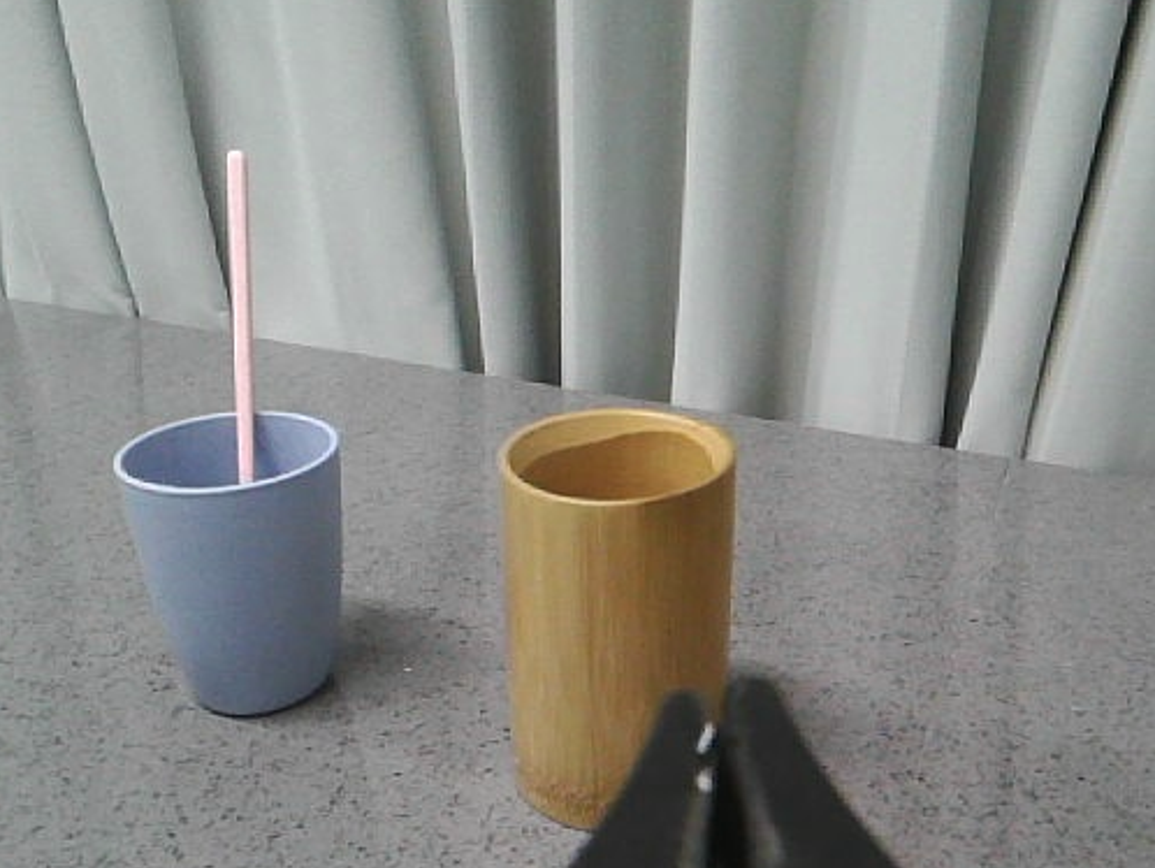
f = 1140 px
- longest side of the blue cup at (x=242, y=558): 11.9 cm
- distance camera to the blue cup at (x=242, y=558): 41.5 cm
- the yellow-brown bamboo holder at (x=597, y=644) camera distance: 36.7 cm
